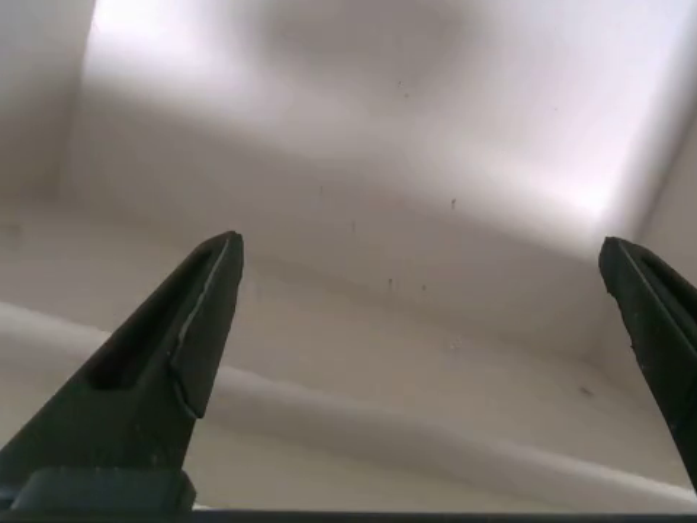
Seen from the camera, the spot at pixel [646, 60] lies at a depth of 26.6 centimetres.
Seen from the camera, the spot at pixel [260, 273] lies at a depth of 28.2 centimetres.
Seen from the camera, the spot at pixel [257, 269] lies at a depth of 28.6 centimetres.
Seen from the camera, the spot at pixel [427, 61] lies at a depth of 26.9 centimetres.
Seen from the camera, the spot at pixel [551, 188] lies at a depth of 28.5 centimetres.
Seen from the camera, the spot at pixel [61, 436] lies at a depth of 7.5 centimetres.
